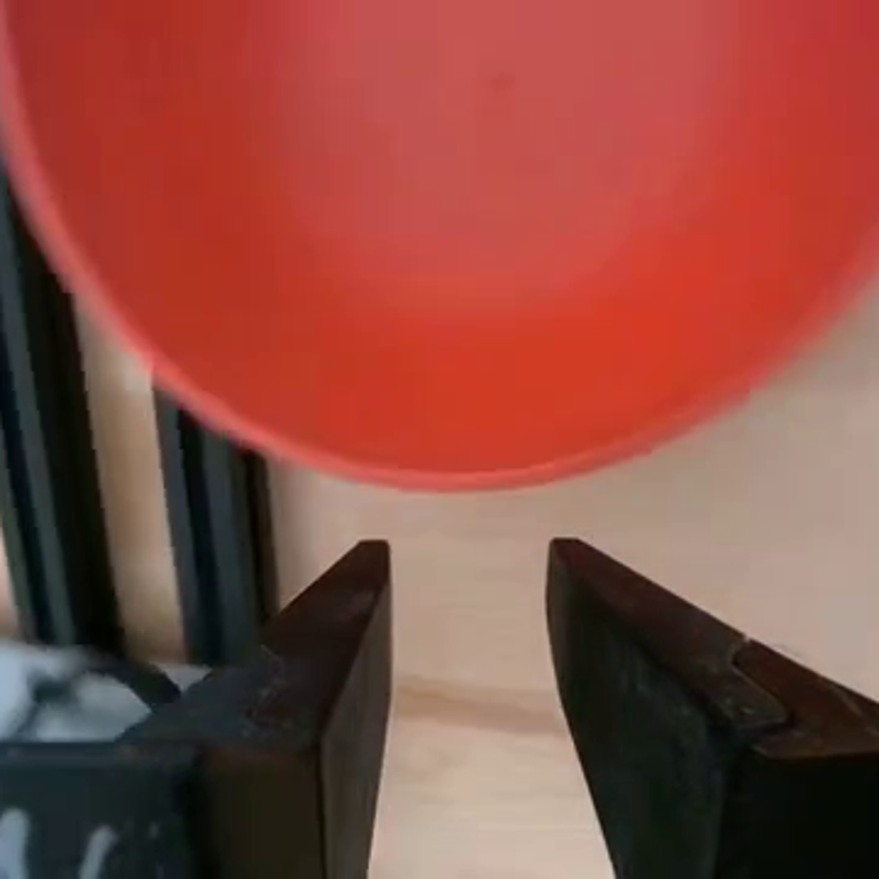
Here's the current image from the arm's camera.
(1) I need the approach-axis distance from the fingertips to the red bowl at column 484, row 223.
Solution: 9.1 cm.
(2) sideways move needed to align with the red bowl at column 484, row 223?
Solution: 0.8 cm to the right.
